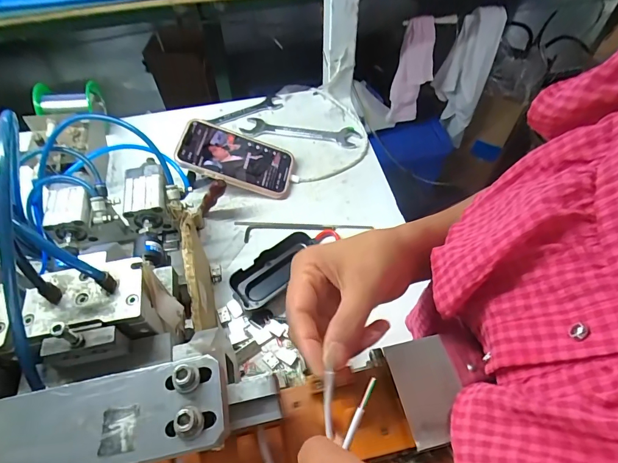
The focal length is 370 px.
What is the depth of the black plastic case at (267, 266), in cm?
43.2
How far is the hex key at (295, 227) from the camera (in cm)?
47.8
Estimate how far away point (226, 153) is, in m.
0.501
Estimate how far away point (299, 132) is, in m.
0.575
